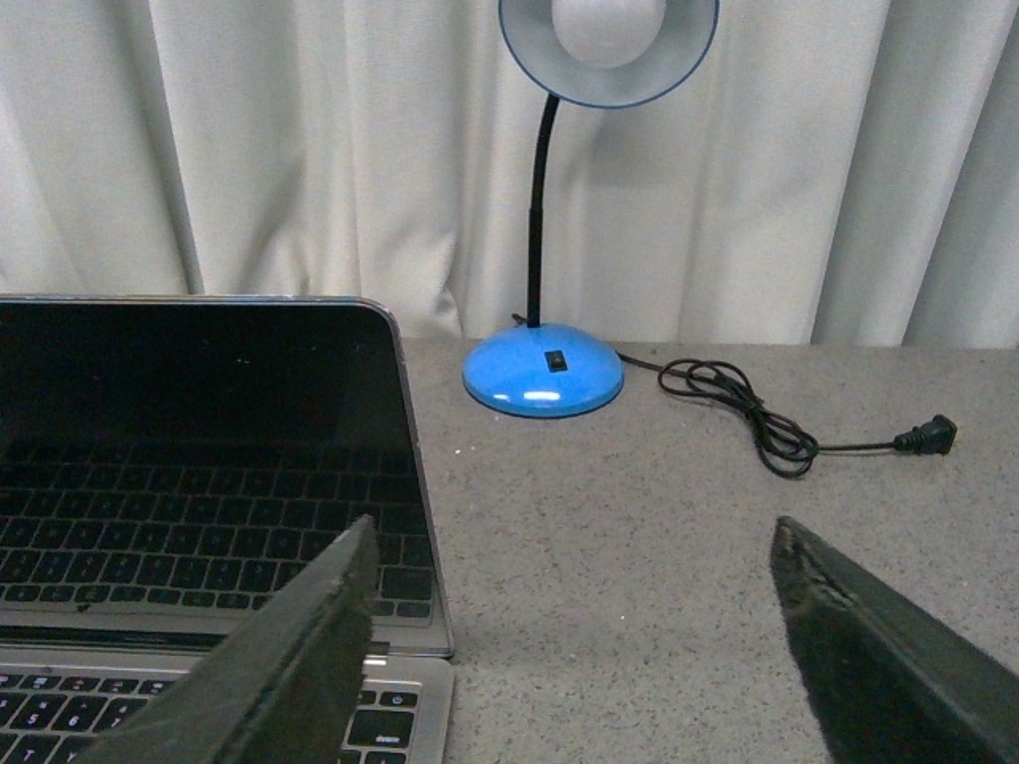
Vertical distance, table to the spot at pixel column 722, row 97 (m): 0.232
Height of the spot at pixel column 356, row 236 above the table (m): 0.111
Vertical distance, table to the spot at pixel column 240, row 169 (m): 0.175
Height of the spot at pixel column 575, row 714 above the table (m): 0.000
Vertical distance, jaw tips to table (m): 0.218
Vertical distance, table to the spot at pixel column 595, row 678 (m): 0.000
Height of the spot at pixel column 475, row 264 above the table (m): 0.079
